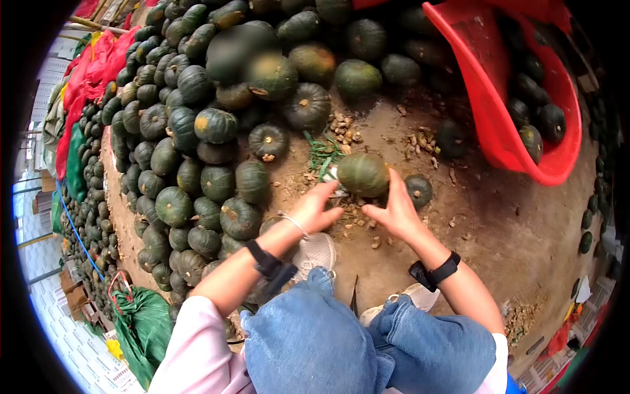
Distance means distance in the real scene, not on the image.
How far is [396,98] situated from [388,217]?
0.993 ft

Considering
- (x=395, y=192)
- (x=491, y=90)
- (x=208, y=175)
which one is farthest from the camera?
(x=208, y=175)

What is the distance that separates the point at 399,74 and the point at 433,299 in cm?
57.6

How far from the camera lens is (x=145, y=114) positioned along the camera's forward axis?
0.395 meters

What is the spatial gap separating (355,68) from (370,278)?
0.519m

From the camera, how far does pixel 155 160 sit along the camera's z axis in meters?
0.399

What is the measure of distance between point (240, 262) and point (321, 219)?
158 mm

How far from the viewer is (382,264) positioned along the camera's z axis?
49.7 cm

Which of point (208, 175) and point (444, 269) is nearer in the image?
point (444, 269)

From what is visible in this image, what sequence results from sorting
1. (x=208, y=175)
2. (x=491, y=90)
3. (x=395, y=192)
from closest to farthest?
(x=491, y=90) < (x=395, y=192) < (x=208, y=175)

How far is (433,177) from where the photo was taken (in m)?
0.449

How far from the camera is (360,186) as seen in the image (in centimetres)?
39.6

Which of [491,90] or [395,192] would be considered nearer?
[491,90]

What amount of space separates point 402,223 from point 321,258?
23.2 centimetres

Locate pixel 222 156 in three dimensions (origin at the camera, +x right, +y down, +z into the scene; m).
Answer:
(-0.244, -0.088, 0.444)

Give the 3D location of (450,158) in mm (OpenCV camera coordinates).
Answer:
(316, -85, 426)

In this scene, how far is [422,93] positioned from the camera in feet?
1.392

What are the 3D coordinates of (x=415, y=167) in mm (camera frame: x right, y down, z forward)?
(227, -61, 457)

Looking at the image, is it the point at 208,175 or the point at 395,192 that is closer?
the point at 395,192

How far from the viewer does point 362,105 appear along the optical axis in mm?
449

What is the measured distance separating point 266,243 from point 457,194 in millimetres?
467

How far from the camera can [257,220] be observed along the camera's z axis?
1.565 ft

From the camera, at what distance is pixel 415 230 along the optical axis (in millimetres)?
304
